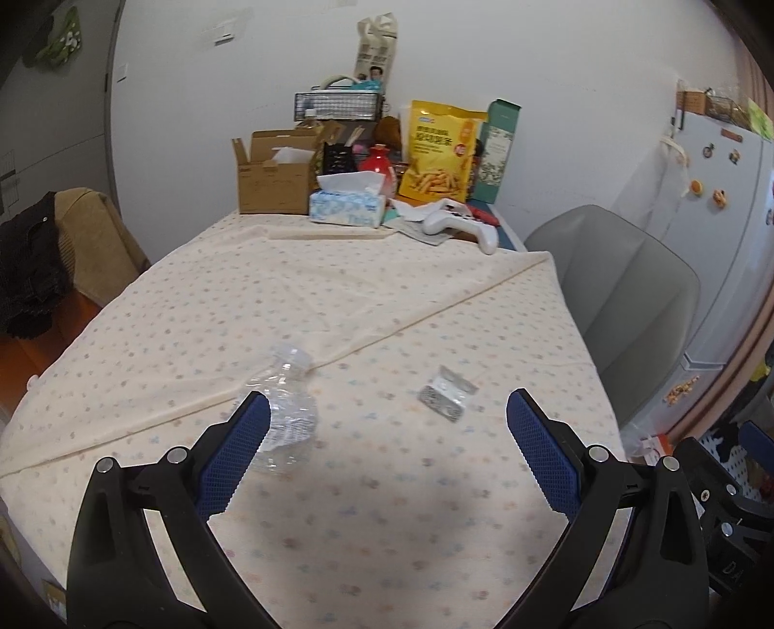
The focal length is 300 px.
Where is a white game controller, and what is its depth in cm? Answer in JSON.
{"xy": [441, 219], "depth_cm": 56.5}
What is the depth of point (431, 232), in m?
0.571
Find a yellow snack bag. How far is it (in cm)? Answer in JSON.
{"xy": [441, 132], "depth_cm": 67.4}
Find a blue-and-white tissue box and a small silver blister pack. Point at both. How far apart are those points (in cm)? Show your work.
Blue-and-white tissue box: at (342, 208), depth ≈ 53.1 cm
Small silver blister pack: at (450, 392), depth ≈ 26.5 cm
Gap in the image plane ≈ 30.1 cm
Depth gap = 53.1 - 26.5 = 26.6 cm
Distance = √(gap in the image plane² + depth gap²) = √(30.1² + 26.6²) = 40.2 cm
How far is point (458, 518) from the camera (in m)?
0.178
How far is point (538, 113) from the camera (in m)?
0.745
